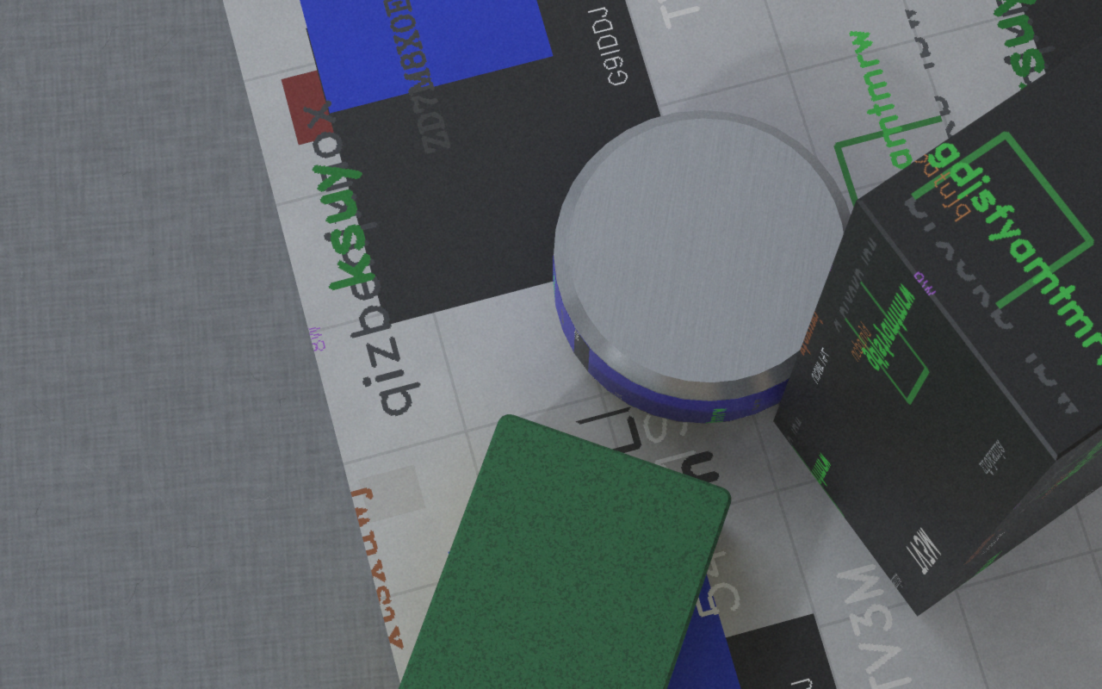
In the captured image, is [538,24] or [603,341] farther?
[538,24]

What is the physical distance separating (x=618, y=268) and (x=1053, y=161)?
185mm

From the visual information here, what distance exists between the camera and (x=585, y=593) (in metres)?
0.66

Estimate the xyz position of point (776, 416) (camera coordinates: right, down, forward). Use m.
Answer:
(0.064, 0.020, 0.703)

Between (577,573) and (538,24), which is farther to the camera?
(538,24)

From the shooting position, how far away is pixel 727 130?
0.70 metres

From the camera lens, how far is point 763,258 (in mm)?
688

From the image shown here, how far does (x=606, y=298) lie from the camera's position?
68.4cm

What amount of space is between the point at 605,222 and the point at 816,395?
0.08 m

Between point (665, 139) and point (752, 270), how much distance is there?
0.148 feet

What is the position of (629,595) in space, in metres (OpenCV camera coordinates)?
(0.021, 0.067, 0.659)

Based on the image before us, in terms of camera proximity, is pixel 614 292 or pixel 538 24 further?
pixel 538 24

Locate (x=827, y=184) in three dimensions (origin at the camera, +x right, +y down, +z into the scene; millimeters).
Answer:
(78, -45, 694)

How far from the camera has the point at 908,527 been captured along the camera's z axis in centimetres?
64.5

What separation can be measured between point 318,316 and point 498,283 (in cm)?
5.3

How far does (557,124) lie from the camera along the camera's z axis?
73.5 centimetres

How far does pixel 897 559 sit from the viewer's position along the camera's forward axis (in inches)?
26.63

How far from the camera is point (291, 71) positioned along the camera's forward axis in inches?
29.12

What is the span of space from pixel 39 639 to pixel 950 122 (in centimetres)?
30.4

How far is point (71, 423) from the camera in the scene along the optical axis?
71.1 centimetres

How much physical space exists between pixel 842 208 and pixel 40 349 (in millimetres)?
234
